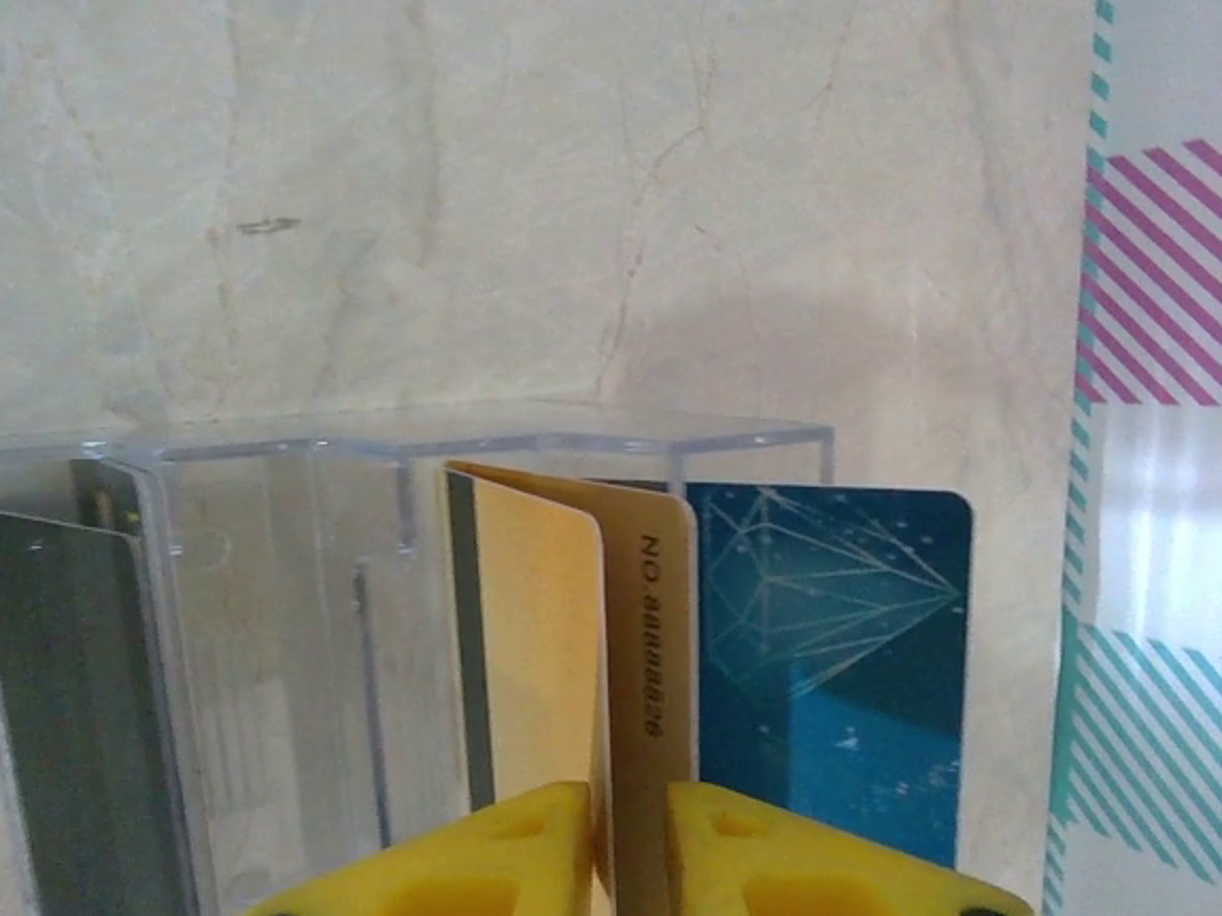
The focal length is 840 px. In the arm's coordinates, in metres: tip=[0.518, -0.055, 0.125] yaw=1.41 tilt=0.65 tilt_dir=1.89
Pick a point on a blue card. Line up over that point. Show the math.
Blue card: pixel (857, 638)
Where the gripper would land: (609, 813)
Gap right in the image ≈ 0.030 m
Gap up in the image ≈ 0.018 m
Image right, in the arm's axes = (cos(yaw), sin(yaw)) = (cos(1.41), sin(1.41)) = (0.160, 0.987)
Image up, in the arm's axes = (-sin(yaw), cos(yaw)) = (-0.987, 0.160)
Move = gap right × image right + gap up × image up = 0.030 × (0.160, 0.987) + 0.018 × (-0.987, 0.160) = (-0.013, 0.032) m
Target = tip + move = (0.518, -0.055) + (-0.013, 0.032) = (0.505, -0.023) m
Distance to move = √((-0.013)² + 0.032²) = 0.035 m
Already lined up (within 0.02 m)? 0.035 ≥ 0.02, so no
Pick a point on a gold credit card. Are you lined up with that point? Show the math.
Gold credit card: pixel (645, 638)
Where the gripper would land: (609, 813)
Gap right in the image ≈ 0.005 m
Gap up in the image ≈ 0.020 m
Image right, in the arm's axes = (cos(yaw), sin(yaw)) = (cos(1.41), sin(1.41)) = (0.160, 0.987)
Image up, in the arm's axes = (-sin(yaw), cos(yaw)) = (-0.987, 0.160)
Move = gap right × image right + gap up × image up = 0.005 × (0.160, 0.987) + 0.020 × (-0.987, 0.160) = (-0.019, 0.008) m
Target = tip + move = (0.518, -0.055) + (-0.019, 0.008) = (0.499, -0.047) m
Distance to move = √((-0.019)² + 0.008²) = 0.021 m
Lined up (within 0.02 m)? 0.021 ≥ 0.02, so no
